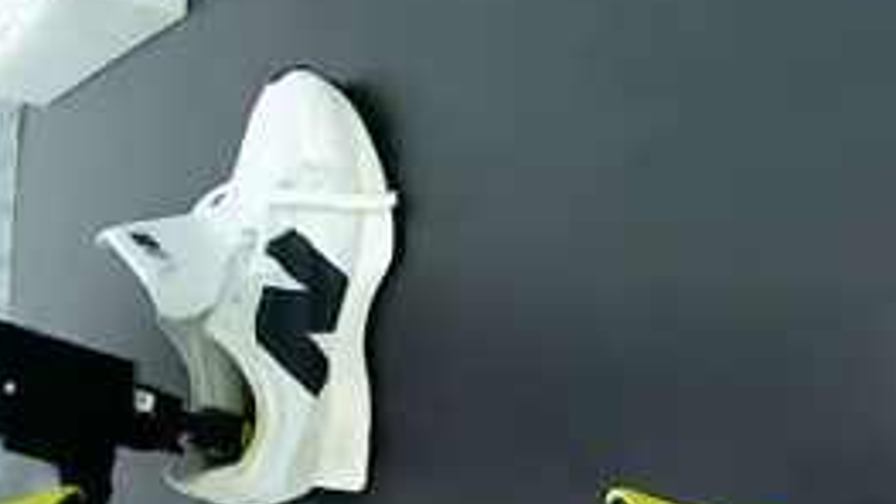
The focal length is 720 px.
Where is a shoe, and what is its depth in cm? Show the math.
Pixel: (264, 280)
Endpoints: (166, 328), (391, 260)
Size in the image = √((391 - 166)² + (328 - 260)²) = 235 px
Actual size ≈ 14.6 cm
Depth = focal length × actual size / size in the image = 720 × 14.6 / 235 = 44.7 cm
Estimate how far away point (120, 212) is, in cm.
73.9
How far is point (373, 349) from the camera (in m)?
0.469
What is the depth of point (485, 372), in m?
0.406
